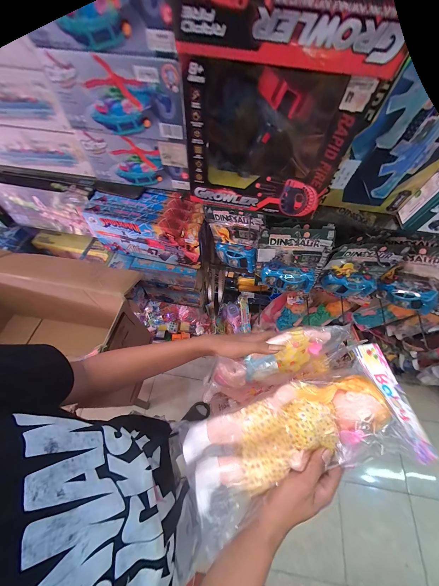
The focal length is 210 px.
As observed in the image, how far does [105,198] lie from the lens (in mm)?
736

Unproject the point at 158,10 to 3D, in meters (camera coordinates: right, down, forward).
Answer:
(-0.073, -0.339, 0.253)

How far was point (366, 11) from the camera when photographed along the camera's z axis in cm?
20.1

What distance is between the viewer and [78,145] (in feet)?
1.29

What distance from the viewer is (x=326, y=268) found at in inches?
25.27

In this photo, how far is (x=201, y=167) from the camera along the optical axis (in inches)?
14.94

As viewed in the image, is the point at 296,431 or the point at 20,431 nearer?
the point at 20,431

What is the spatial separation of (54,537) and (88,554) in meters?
0.06

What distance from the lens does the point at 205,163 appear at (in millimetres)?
374

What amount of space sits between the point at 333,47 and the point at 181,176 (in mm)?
275

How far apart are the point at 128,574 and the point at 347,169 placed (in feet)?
2.23

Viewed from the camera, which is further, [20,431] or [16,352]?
[16,352]

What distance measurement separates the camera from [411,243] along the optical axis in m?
0.61

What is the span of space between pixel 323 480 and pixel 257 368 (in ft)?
0.58

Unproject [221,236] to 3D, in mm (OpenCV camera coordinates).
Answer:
(6, -179, 667)

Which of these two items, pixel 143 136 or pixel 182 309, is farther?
pixel 182 309

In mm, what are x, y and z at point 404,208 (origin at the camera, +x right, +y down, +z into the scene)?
(377, -171, 429)

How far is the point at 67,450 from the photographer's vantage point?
253mm

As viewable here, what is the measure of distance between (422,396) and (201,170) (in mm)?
1884

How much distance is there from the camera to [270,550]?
0.878 feet

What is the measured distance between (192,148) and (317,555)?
173.9 centimetres

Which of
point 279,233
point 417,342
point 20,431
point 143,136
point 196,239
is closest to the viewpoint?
point 20,431

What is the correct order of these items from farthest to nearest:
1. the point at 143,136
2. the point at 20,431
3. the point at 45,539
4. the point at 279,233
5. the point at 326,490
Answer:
the point at 279,233
the point at 143,136
the point at 326,490
the point at 20,431
the point at 45,539
